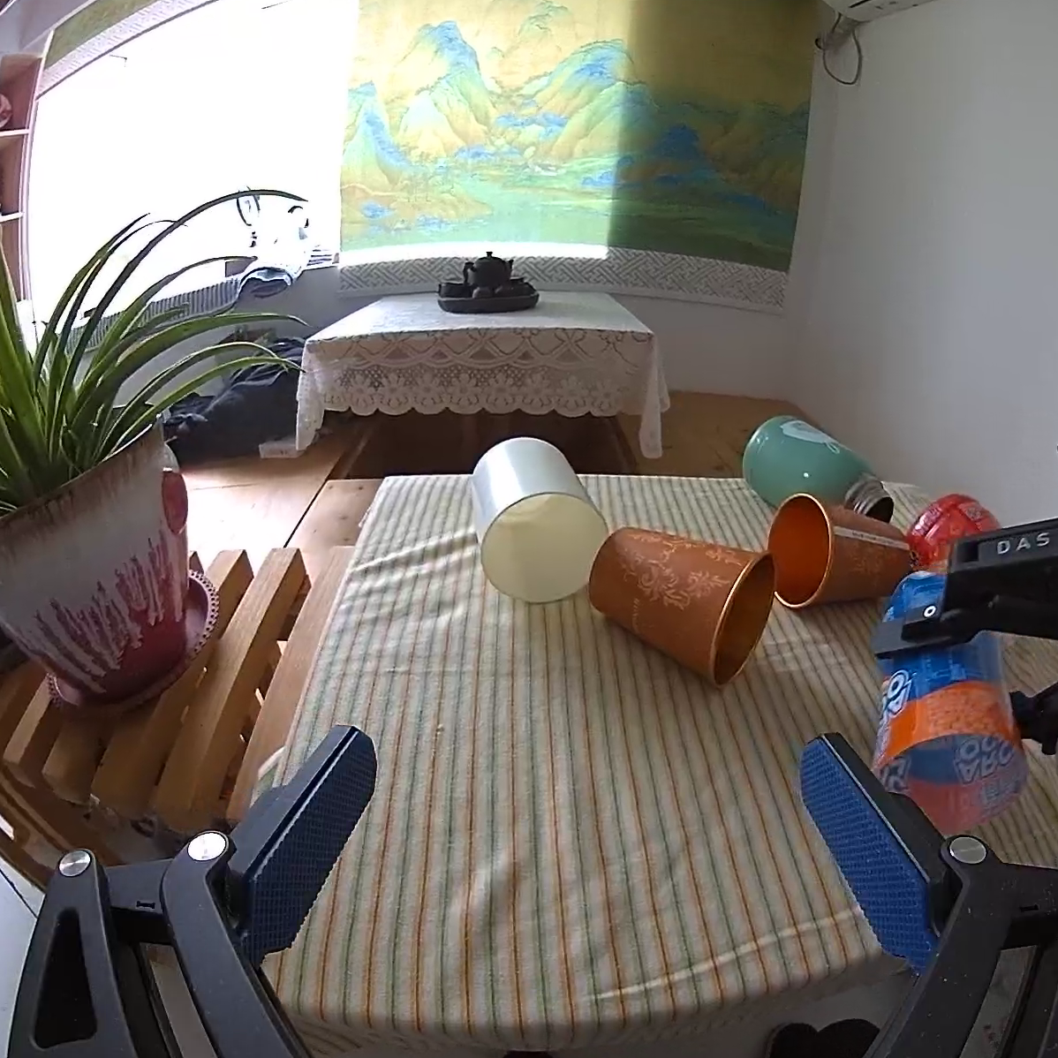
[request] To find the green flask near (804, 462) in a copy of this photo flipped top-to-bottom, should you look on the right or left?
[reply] right
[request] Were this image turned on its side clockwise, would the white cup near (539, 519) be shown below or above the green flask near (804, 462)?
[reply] above
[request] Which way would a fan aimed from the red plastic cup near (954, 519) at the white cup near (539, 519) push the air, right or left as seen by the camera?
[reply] left
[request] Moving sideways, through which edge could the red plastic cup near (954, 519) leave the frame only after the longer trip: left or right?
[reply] left
